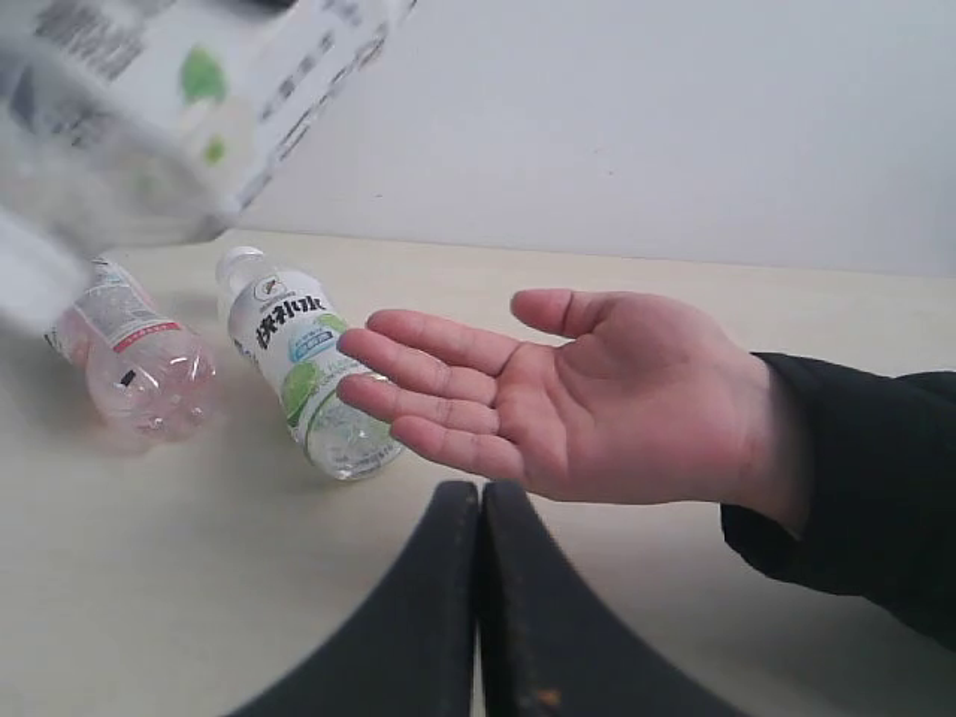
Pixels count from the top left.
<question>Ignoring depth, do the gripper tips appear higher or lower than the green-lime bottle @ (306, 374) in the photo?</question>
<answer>Lower.</answer>
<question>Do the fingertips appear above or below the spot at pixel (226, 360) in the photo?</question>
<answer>Below.</answer>
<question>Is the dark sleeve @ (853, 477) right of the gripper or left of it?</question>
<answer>Right.</answer>
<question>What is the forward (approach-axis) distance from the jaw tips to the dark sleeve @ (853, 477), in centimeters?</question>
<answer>10.2 centimeters.</answer>
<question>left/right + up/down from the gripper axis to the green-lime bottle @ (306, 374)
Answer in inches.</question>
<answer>Left 3.4 inches, then down 3.4 inches.</answer>
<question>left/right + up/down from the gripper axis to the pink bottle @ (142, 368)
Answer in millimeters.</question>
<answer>Left 171 millimeters, then down 82 millimeters.</answer>
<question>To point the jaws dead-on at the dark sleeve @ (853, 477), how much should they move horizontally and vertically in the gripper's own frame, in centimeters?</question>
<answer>Right 12.1 centimeters, then down 5.4 centimeters.</answer>
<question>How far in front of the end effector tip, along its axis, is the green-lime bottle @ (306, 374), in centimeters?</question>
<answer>25.6 centimeters.</answer>
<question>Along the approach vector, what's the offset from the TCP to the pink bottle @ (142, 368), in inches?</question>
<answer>10.1 inches.</answer>
